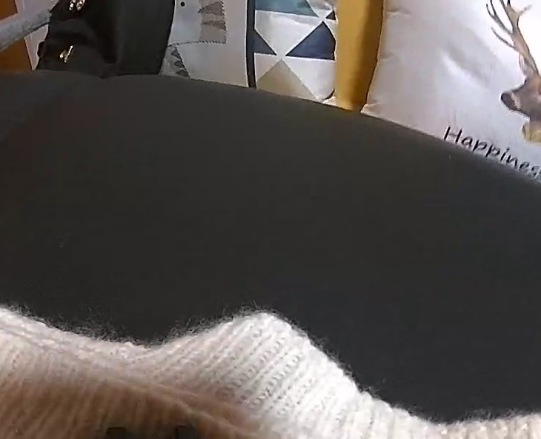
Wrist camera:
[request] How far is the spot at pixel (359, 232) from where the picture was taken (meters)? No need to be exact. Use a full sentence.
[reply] The spot at pixel (359, 232) lies at roughly 0.20 m from the camera.
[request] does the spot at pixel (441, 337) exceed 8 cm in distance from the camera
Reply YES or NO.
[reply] YES
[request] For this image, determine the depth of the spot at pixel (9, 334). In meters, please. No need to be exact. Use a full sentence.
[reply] Measured from the camera, the spot at pixel (9, 334) is 0.14 m away.
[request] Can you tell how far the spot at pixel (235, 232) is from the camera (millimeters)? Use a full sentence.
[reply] The estimated depth of the spot at pixel (235, 232) from the camera is 196 mm.
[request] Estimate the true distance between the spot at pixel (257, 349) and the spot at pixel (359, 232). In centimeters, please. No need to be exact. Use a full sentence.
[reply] distance from the spot at pixel (257, 349) to the spot at pixel (359, 232) is roughly 8 cm
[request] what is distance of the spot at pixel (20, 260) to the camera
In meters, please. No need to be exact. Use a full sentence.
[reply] Relative to the camera, the spot at pixel (20, 260) sits at a depth of 0.17 m.
